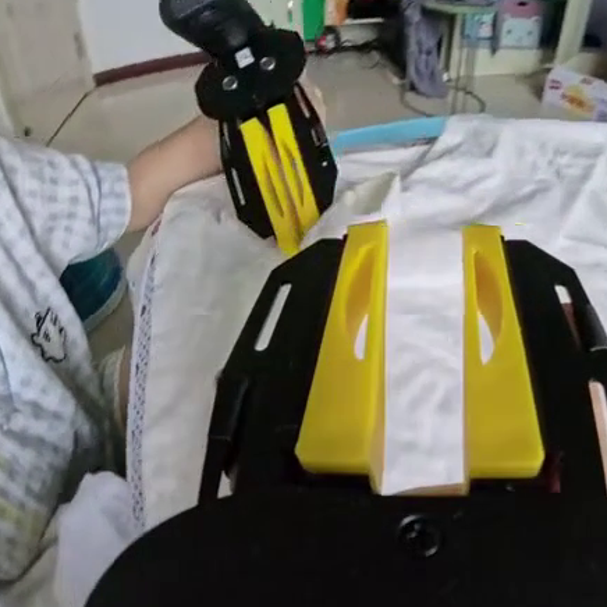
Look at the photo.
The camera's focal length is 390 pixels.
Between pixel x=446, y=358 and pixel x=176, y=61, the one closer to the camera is pixel x=446, y=358.
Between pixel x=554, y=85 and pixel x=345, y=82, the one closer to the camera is pixel x=554, y=85.
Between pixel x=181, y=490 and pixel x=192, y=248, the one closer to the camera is pixel x=181, y=490.
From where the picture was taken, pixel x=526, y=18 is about 178 cm away.
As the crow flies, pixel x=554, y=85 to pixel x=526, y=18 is 67 cm.
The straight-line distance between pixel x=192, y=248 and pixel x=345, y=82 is 202 cm.
